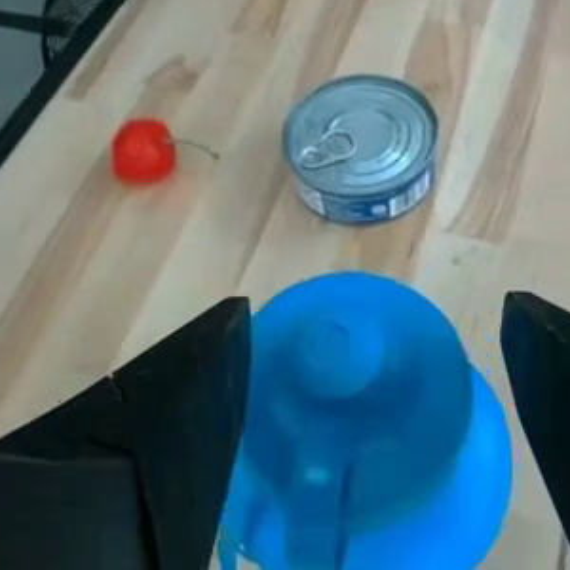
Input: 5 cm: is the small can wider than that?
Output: Yes.
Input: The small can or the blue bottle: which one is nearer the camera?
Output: The blue bottle.
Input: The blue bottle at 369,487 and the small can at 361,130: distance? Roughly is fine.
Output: 25 cm.
